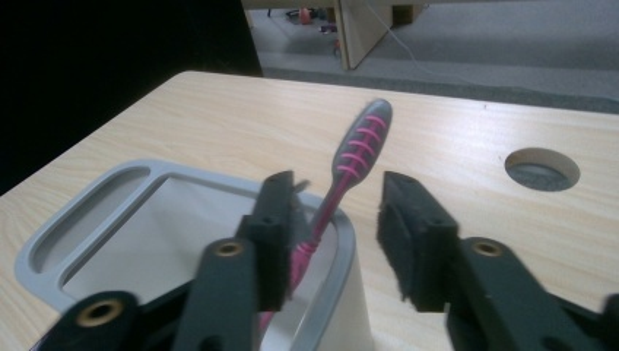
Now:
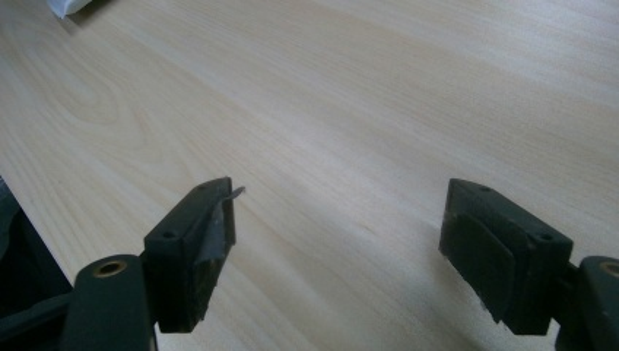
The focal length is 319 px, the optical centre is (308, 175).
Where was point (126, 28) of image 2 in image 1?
out of view
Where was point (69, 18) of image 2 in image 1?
out of view
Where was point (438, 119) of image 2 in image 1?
out of view
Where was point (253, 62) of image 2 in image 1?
out of view
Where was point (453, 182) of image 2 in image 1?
on the gripper
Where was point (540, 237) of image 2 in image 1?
on the gripper
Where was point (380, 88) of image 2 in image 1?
out of view
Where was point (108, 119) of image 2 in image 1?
out of view
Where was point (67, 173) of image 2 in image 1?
out of view
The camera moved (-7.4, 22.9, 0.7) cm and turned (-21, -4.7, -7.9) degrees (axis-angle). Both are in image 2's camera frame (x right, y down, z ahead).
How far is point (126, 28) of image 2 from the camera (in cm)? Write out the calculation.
Match in image 1: out of view, so can't triangulate
Estimated depth ≈ 21.7 cm
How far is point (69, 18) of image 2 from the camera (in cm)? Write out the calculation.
Match in image 1: out of view, so can't triangulate
Estimated depth ≈ 23.8 cm
